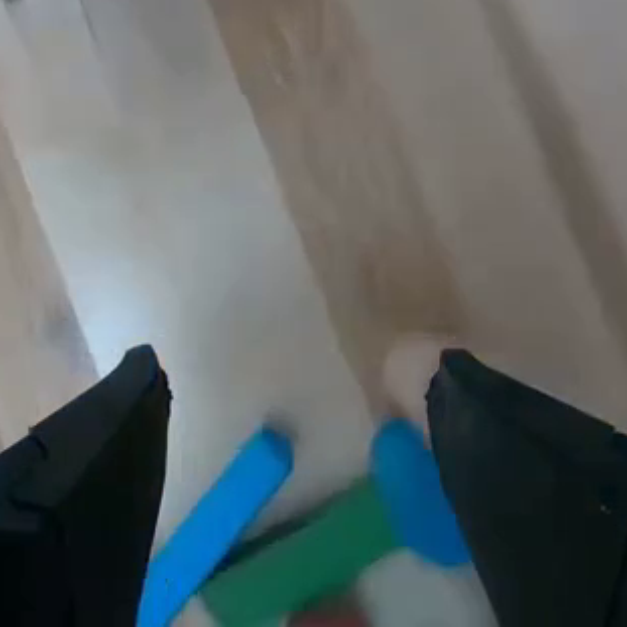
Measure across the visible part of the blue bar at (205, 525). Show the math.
Real size ~ 1.7 cm
Endpoints: (190, 513), (231, 545)
Size in pixels = sqrt((231 - 190)**2 + (545 - 513)**2) = 52 px
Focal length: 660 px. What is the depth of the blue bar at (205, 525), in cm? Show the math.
Distance = focal length * real size / size in pixels = 660 * 1.7 / 52 = 21.6 cm
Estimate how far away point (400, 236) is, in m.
0.232
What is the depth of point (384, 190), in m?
0.233
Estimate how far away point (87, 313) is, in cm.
23.9
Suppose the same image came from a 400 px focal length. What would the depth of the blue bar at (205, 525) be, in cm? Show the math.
Distance = focal length * real size / size in pixels = 400 * 1.7 / 52 = 13.1 cm
